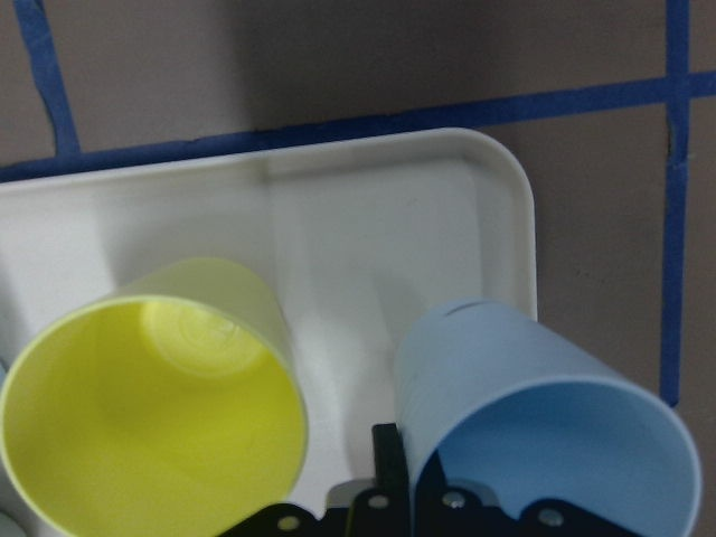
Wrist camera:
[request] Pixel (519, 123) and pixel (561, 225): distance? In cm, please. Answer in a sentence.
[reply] I get 4.7 centimeters.
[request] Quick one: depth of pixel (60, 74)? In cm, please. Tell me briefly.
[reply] Approximately 18.7 centimeters.
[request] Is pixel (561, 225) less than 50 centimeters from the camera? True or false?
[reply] true
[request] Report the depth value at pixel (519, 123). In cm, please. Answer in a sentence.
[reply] That's 21.0 centimeters.
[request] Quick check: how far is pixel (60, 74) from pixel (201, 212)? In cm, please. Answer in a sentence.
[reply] It's about 6.9 centimeters.
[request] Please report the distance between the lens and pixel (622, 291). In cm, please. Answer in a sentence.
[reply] Pixel (622, 291) sits about 23.5 centimeters away.
